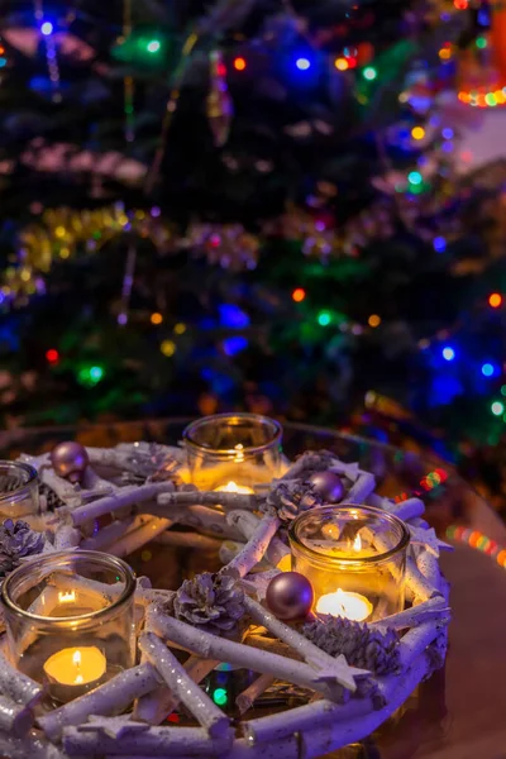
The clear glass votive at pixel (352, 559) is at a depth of 75cm.
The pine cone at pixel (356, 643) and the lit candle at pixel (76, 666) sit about 16cm from each other.
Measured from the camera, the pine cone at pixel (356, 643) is 70cm away.
